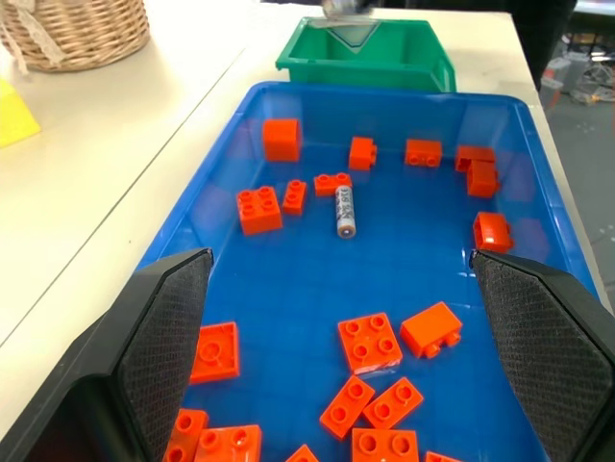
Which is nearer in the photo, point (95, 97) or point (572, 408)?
point (572, 408)

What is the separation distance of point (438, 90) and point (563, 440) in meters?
0.31

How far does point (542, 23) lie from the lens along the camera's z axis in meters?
0.79

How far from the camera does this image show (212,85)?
470 millimetres

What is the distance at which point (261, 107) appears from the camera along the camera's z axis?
13.33 inches

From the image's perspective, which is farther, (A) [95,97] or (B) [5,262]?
(A) [95,97]

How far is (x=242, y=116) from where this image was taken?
0.31 m

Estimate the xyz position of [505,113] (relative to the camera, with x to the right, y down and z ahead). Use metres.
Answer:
(0.167, -0.102, 0.311)

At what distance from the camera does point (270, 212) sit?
0.916ft

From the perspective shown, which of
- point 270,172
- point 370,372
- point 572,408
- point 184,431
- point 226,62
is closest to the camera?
point 572,408

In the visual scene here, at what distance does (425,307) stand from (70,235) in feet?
0.91

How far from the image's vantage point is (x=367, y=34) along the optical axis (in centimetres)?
40.5

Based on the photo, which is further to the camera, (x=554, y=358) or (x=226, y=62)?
(x=226, y=62)

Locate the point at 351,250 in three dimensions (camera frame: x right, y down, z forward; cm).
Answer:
(3.2, 1.2, 27.3)

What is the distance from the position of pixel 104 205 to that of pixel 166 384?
30.0 cm

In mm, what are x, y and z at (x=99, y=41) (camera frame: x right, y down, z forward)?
(-272, -253, 486)

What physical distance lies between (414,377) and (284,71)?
1.370ft

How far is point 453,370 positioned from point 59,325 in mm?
250

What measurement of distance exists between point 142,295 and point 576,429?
3.10 inches

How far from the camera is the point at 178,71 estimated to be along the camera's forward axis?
1.629ft

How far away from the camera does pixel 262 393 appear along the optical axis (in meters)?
0.21

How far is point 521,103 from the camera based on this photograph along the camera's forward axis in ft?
0.99

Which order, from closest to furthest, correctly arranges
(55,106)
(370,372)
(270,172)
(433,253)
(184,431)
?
(184,431), (370,372), (433,253), (270,172), (55,106)
